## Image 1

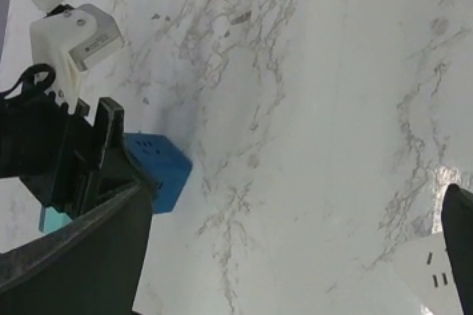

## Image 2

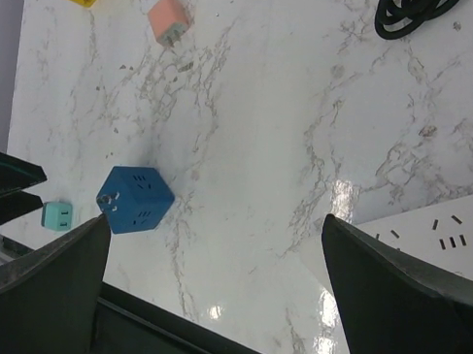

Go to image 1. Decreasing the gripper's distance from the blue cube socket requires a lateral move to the left.
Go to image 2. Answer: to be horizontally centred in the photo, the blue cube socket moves right.
